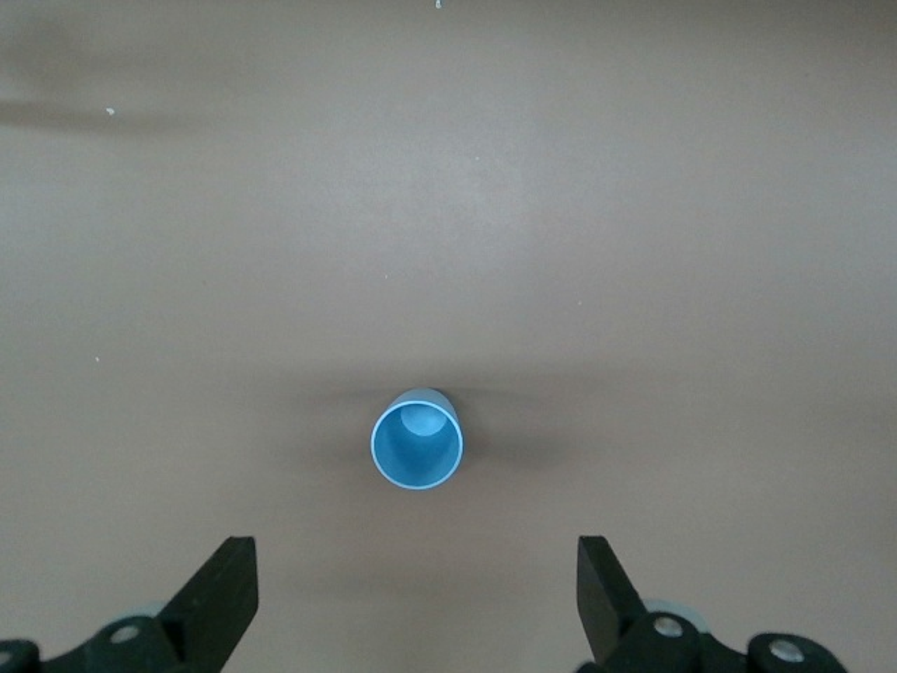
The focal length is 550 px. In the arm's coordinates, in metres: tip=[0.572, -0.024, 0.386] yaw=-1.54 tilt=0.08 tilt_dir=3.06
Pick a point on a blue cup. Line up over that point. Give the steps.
Blue cup: pixel (415, 438)
Going straight down, the gripper lands at: (446, 340)
Gap right in the image ≈ -0.034 m
Gap up in the image ≈ -0.099 m
Image right, in the arm's axes = (cos(yaw), sin(yaw)) = (cos(-1.54), sin(-1.54)) = (0.031, -1.000)
Image up, in the arm's axes = (-sin(yaw), cos(yaw)) = (1.000, 0.031)
Move = gap right × image right + gap up × image up = -0.034 × (0.031, -1.000) + (-0.099) × (1.000, 0.031) = (-0.100, 0.031) m
Goal = tip + move = (0.572, -0.024) + (-0.100, 0.031) = (0.472, 0.007) m
Length of the move = √((-0.100)² + 0.031²) = 0.105 m
Lined up to begin with (within 0.02 m)? 0.105 ≥ 0.02, so no
